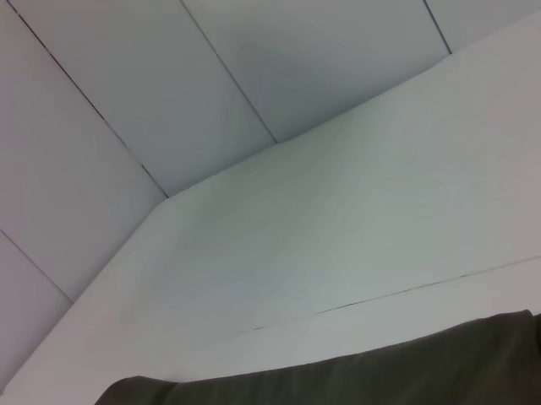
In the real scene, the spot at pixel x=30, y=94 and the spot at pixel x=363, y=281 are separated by 36.0 inches, point to point.
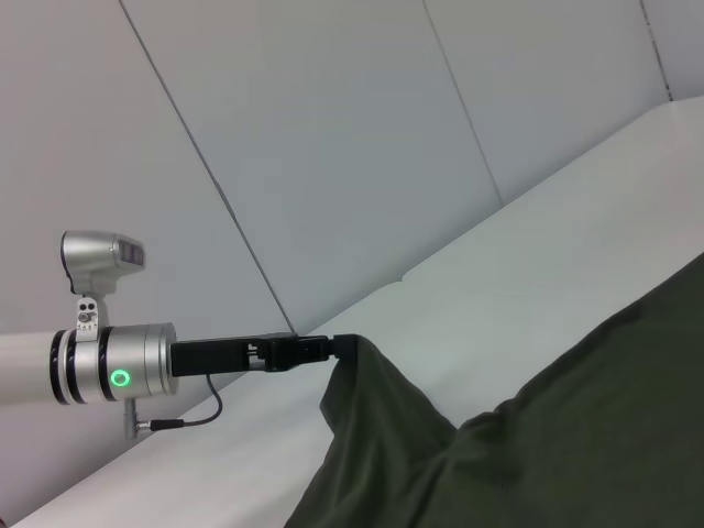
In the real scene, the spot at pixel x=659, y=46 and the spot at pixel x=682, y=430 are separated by 34.9 inches, point to point.
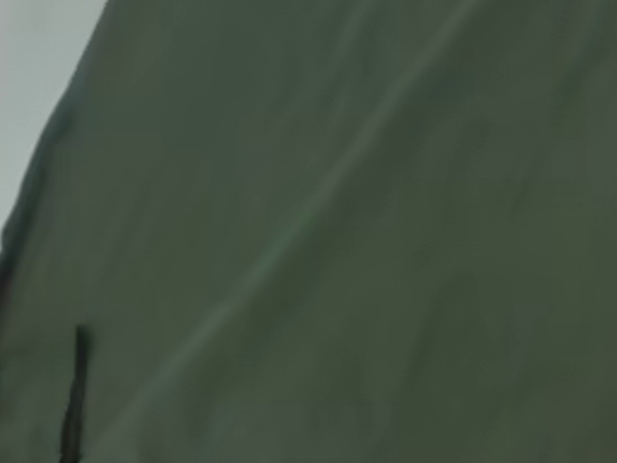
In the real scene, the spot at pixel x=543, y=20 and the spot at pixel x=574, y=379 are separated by 5.2 inches, point to point.
